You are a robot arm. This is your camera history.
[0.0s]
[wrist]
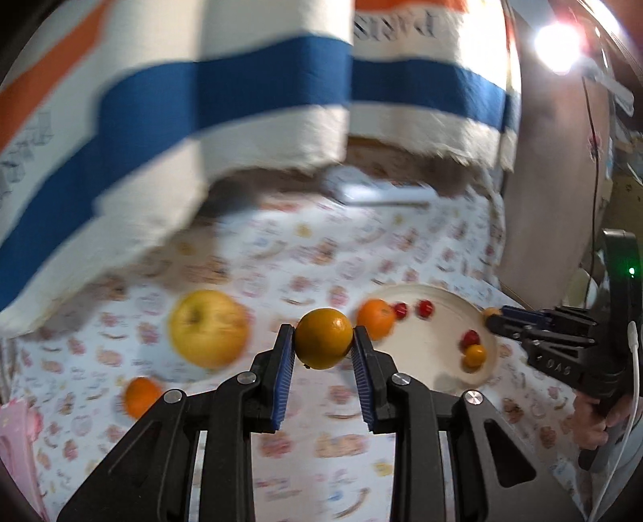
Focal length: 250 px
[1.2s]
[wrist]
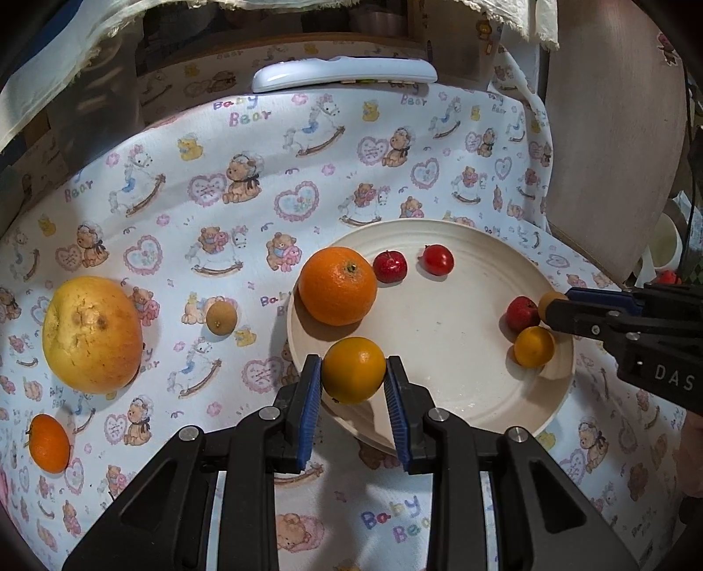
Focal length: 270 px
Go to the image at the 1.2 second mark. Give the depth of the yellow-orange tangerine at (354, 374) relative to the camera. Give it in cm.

approximately 10.2 centimetres

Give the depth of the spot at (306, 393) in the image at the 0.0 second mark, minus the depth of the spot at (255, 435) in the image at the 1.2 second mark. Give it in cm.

17.1 centimetres

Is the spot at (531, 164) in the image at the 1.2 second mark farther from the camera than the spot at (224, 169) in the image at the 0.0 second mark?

yes

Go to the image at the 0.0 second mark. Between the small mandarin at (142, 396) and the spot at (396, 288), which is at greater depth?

the spot at (396, 288)

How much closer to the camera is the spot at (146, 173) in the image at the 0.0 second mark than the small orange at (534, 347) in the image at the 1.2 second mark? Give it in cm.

2.3 centimetres

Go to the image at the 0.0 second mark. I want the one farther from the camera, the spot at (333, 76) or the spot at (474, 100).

the spot at (474, 100)

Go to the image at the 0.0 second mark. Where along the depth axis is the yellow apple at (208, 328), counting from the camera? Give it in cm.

approximately 21.2 centimetres

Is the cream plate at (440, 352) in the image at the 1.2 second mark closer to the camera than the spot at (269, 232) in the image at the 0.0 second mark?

yes

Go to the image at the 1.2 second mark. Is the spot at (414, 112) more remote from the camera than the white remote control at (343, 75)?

yes

